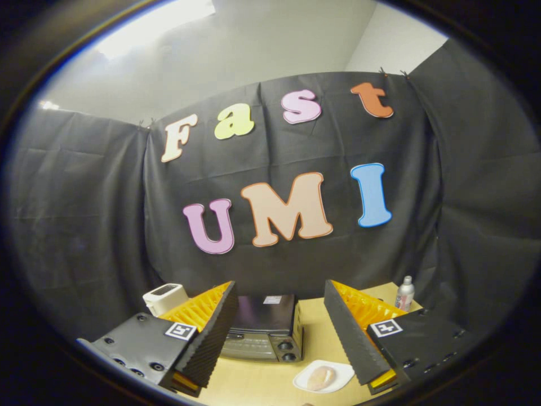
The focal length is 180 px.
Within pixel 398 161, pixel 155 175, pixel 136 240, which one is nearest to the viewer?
pixel 398 161

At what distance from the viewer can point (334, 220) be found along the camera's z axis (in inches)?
28.63

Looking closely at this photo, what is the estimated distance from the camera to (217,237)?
848mm

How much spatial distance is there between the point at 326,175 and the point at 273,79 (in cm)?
73.8

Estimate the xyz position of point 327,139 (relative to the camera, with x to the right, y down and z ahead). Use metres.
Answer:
(0.245, -0.325, 0.745)

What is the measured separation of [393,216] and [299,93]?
0.83 metres

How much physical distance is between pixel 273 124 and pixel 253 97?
0.854ft

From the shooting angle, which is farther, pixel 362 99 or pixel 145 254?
pixel 145 254

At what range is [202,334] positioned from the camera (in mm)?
63

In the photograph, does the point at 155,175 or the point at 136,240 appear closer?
the point at 136,240

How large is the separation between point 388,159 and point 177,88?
1506 mm

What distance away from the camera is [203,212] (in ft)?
2.85

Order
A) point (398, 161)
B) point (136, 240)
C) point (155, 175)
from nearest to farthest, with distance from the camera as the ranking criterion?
1. point (398, 161)
2. point (136, 240)
3. point (155, 175)

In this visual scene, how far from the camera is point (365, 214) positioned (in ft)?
2.29

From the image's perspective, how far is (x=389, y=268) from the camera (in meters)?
0.66

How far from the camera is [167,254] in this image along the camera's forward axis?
0.91m

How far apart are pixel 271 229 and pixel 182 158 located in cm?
67.0

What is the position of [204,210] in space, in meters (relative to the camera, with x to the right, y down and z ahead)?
(-0.326, 0.040, 0.866)

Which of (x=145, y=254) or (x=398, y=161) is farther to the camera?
(x=145, y=254)

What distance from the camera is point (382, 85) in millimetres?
679

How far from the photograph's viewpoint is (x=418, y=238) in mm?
639

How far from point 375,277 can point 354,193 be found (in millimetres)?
453

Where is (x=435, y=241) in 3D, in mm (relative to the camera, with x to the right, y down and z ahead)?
(835, 216, 633)
